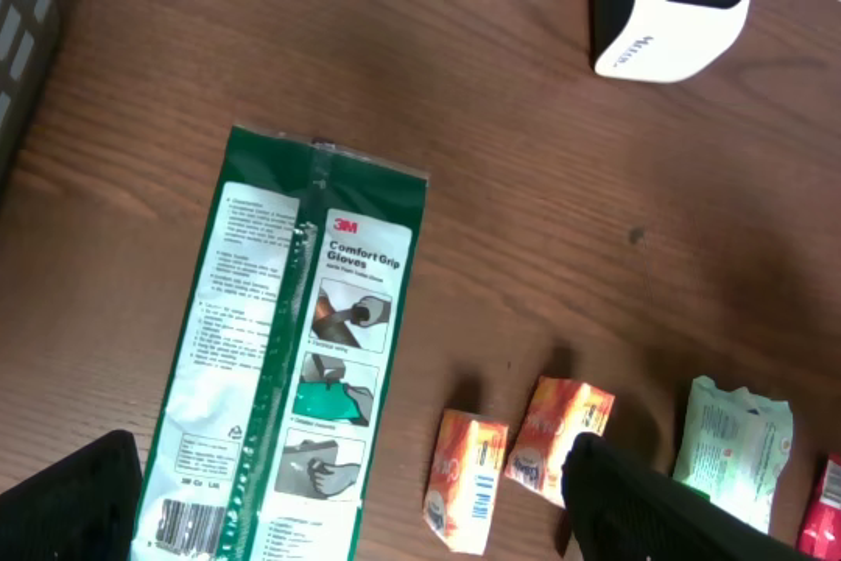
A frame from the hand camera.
- If a line-scan sensor read this frame column by column starting from the left edge, which would it capture first, the white scanner at pixel [661, 38] or the green package at pixel [259, 460]?
= the green package
- For someone behind the camera facing the same way, is the green package at pixel [259, 460] on their left-hand side?
= yes
- Rotate this image 180 degrees: would the green package at pixel [259, 460] then appear lower than the white scanner at pixel [661, 38]?
= no
- Turning the image 90 degrees clockwise, in which half would the white scanner at pixel [661, 38] land, bottom or top?
= bottom
